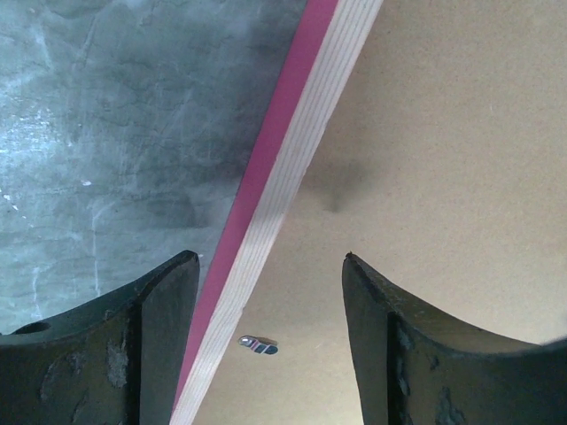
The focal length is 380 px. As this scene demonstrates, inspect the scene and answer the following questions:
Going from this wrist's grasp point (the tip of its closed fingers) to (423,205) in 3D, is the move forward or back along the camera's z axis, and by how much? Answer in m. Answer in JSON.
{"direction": "forward", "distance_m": 0.031}

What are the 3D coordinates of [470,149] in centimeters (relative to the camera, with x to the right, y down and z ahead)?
(8.3, -2.8, 16.9)

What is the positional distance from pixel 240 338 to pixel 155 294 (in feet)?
0.365

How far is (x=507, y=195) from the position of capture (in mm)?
192

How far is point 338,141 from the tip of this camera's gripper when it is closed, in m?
0.054

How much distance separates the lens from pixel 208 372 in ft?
0.600

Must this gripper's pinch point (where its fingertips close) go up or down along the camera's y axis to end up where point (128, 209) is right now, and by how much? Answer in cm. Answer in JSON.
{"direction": "up", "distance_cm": 2.0}

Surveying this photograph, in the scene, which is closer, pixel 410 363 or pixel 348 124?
pixel 410 363

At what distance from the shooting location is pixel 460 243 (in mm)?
204

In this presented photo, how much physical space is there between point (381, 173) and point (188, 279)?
0.296ft

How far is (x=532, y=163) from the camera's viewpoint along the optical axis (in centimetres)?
18.4

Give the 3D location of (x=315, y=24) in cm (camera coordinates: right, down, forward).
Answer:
(1.0, -5.8, 11.7)

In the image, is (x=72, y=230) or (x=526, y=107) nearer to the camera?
(x=72, y=230)

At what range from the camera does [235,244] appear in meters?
0.148

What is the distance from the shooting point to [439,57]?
0.460 feet

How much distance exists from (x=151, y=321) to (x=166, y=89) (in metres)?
0.075

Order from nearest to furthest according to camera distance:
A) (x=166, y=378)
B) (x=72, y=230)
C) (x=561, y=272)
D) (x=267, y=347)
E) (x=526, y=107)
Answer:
(x=166, y=378), (x=72, y=230), (x=526, y=107), (x=267, y=347), (x=561, y=272)

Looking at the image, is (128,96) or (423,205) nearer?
(128,96)

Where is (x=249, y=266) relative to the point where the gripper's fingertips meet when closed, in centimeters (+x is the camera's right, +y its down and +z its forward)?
(-0.8, 0.3, 0.1)

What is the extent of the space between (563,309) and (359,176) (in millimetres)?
229

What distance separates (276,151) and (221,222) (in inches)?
2.11

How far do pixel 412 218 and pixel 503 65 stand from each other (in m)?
0.074

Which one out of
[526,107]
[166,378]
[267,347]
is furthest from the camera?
[267,347]

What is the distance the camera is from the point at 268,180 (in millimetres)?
130

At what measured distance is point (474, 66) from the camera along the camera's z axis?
14.6 cm

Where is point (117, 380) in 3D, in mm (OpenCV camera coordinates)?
(-34, 34, 78)

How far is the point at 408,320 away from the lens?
0.081m
